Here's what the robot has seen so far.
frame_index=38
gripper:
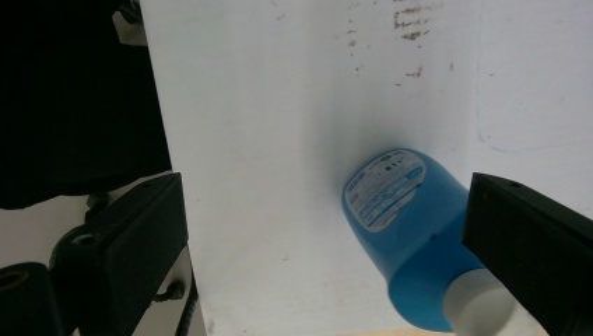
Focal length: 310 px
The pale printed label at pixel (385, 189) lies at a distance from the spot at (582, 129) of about 22.7 centimeters.
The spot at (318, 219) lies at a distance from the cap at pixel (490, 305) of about 20.1 centimeters.
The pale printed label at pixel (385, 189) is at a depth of 23.2 centimeters.
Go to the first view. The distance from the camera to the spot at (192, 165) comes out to 30.1 centimeters.
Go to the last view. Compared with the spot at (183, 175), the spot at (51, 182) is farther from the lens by 11.9 centimeters.
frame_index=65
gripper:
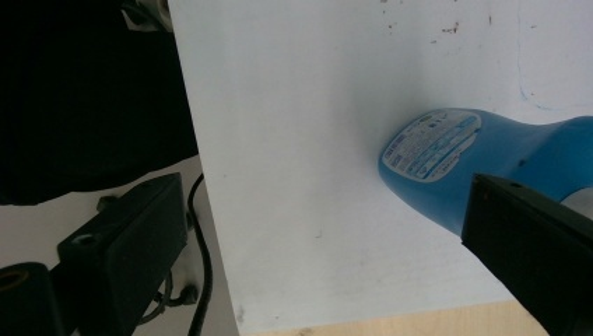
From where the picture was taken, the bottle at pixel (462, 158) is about 17.4 centimeters away.
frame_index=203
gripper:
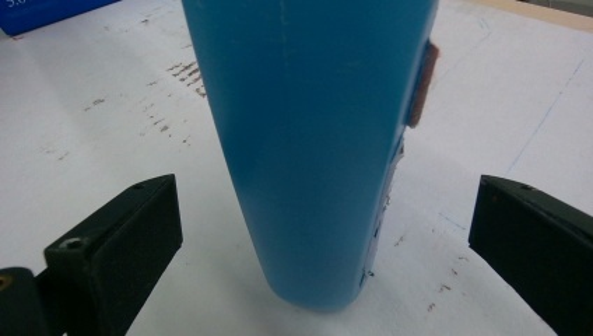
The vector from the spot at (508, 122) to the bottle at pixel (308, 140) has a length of 20.7 centimeters.
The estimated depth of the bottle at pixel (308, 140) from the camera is 4.7 centimeters.
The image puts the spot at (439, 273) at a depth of 14.0 centimeters.
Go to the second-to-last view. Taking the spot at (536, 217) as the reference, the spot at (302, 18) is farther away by 19.3 centimeters.
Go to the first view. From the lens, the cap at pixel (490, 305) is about 12.2 centimeters away.
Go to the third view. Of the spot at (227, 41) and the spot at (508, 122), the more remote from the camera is the spot at (508, 122).
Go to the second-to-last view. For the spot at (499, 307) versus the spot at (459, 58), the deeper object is the spot at (499, 307).
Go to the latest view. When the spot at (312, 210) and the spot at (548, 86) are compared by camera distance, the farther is the spot at (548, 86).
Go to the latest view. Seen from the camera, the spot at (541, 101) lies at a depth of 21.0 centimeters.
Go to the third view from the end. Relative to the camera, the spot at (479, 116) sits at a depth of 29.2 centimeters.
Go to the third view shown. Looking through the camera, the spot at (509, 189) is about 7.9 centimeters away.
